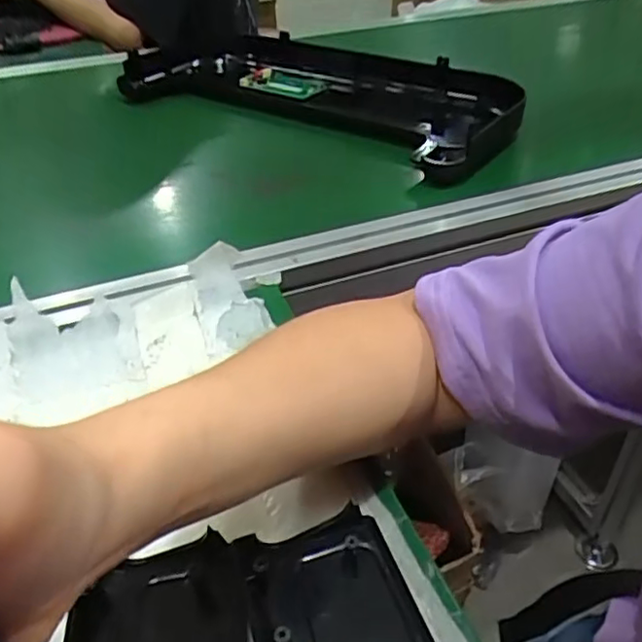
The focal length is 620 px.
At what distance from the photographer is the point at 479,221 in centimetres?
51.9

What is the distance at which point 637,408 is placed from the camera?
269 millimetres

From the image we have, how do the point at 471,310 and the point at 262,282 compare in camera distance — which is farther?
the point at 262,282

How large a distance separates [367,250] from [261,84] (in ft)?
1.360

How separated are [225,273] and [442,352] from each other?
0.669 ft

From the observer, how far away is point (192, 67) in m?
0.836

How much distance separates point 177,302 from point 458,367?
0.712 ft

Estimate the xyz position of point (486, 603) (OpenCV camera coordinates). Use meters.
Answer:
(0.288, 0.491, 1.068)

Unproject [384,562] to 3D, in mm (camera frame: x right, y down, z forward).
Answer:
(29, 109, 276)

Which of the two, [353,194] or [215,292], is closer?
[215,292]

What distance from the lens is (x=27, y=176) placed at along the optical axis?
106.8 cm

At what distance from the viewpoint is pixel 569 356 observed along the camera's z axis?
10.33 inches

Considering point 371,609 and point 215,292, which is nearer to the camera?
point 371,609

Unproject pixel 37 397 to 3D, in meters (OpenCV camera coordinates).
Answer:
(-0.172, 0.046, 0.373)

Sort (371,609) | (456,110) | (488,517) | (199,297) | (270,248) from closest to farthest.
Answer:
(371,609), (199,297), (270,248), (456,110), (488,517)

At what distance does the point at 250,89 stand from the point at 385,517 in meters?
0.641

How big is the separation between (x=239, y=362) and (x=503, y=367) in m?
0.122

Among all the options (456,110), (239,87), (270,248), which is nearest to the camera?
(270,248)

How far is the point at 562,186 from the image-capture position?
554 millimetres

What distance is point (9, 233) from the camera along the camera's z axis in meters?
1.199

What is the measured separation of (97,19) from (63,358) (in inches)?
34.37

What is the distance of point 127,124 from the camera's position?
888mm

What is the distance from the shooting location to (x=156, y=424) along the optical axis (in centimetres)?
17.4
